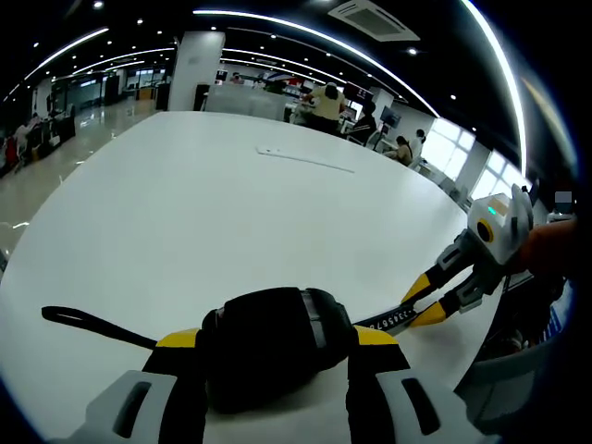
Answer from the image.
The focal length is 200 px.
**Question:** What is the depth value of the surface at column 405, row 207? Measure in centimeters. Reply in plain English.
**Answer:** The estimated depth of the surface at column 405, row 207 from the camera is 48.8 cm.

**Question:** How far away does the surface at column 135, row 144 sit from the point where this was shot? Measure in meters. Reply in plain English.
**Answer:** In camera coordinates, the surface at column 135, row 144 has a depth of 0.348 m.

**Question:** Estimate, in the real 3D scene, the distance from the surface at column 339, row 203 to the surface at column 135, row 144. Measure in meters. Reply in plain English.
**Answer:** The surface at column 339, row 203 and the surface at column 135, row 144 are 0.509 m apart.

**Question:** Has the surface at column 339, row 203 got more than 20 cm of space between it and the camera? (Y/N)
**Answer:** Y

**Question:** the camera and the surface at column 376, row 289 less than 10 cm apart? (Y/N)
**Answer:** N

